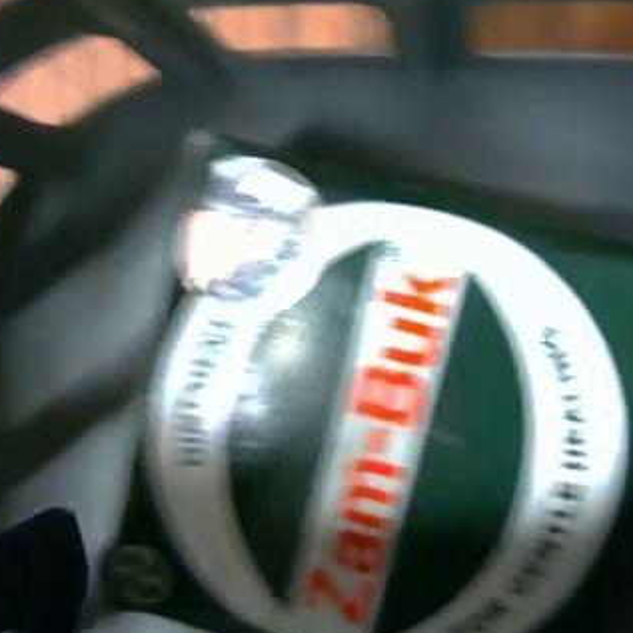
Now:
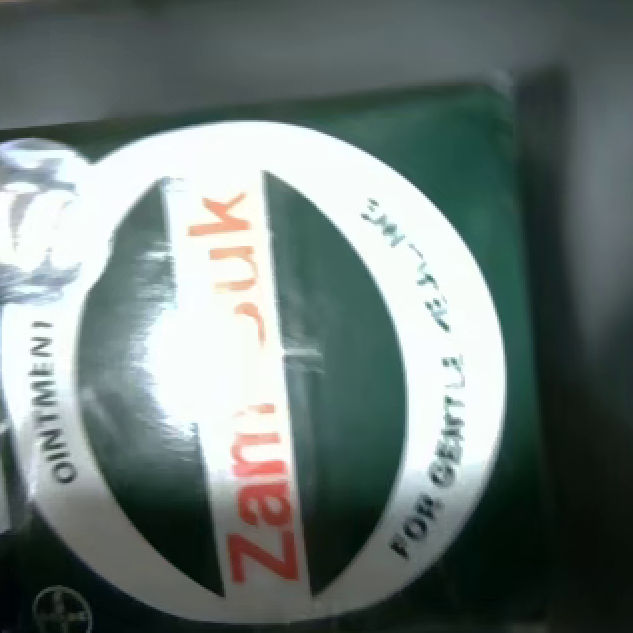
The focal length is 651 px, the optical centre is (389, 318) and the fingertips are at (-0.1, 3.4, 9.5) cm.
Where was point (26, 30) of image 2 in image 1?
[321, 78]
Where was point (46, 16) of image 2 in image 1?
[348, 71]
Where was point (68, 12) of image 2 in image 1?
[369, 70]
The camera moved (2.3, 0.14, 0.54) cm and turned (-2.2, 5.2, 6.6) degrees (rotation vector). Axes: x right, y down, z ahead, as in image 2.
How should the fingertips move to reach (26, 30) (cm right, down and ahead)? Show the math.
Same point in image 1: (321, 78)
Lens distortion: small
Corrected for the turn = (321, 78) rotated by (2.2, -5.2, -6.6) degrees = (230, 58)
Parallax in x = 230 - 26 = 204 px
Pixels from centre = 230 - 389 = -159 px
Depth = (focal length · move right - pixels from centre · move ahead) / parallax = (651 · 2.3 - (-159) · 0.54) / 204 = (1497.3 - (-85.86)) / 204 = 1583.16 / 204 = 7.8 cm
Right of the camera = (x - centre x) · depth / focal length = (26 - 389) · 7.8 / 651 = -4.3 cm
Down from the camera = (y - centre y) · depth / focal length = (30 - 318) · 7.8 / 651 = -3.5 cm
From the fingertips = (right, down, depth) - fingertips = (-4.3, -3.5, 7.8) - (-0.1, 3.4, 9.5) = (-4.2, -6.9, -1.7) cm
If I closed now, would that point be between the fingertips? no
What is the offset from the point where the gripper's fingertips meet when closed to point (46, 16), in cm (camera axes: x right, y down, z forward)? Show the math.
Same point in image 1: (348, 71)
Lens distortion: small
Corrected for the turn = (348, 71) rotated by (2.2, -5.2, -6.6) degrees = (257, 49)
Parallax in x = 257 - 46 = 211 px
Pixels from centre = 257 - 389 = -132 px
Depth = (focal length · move right - pixels from centre · move ahead) / parallax = (651 · 2.3 - (-132) · 0.54) / 211 = (1497.3 - (-71.28)) / 211 = 1568.58 / 211 = 7.4 cm
Right of the camera = (x - centre x) · depth / focal length = (46 - 389) · 7.4 / 651 = -3.9 cm
Down from the camera = (y - centre y) · depth / focal length = (16 - 318) · 7.4 / 651 = -3.4 cm
From the fingertips = (right, down, depth) - fingertips = (-3.9, -3.4, 7.4) - (-0.1, 3.4, 9.5) = (-3.8, -6.8, -2.1) cm
If I closed now, would that point be between the fingertips? no
